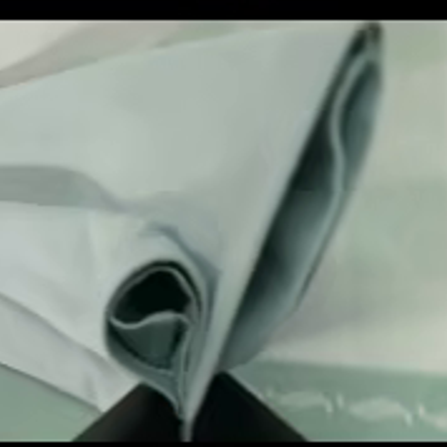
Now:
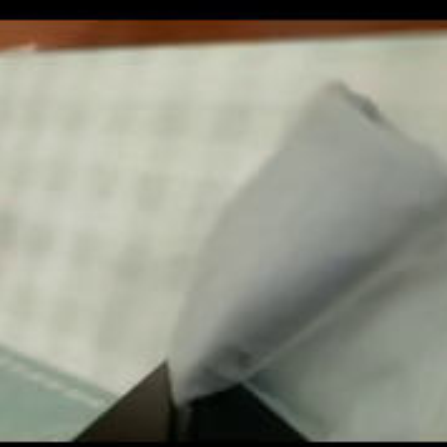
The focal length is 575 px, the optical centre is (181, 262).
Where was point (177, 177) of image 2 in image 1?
out of view
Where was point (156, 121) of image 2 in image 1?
out of view
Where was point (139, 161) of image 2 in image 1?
out of view
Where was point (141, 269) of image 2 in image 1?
out of view
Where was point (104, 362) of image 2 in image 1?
out of view
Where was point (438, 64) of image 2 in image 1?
out of view
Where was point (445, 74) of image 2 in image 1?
out of view
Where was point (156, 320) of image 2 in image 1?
out of view
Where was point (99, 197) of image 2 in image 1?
out of view
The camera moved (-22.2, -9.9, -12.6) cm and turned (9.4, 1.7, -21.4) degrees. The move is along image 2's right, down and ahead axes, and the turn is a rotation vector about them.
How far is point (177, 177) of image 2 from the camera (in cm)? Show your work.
In image 1: out of view, so can't triangulate
Depth by eye ~ 60.3 cm
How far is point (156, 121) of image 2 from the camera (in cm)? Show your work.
In image 1: out of view, so can't triangulate
Depth by eye ~ 63.2 cm
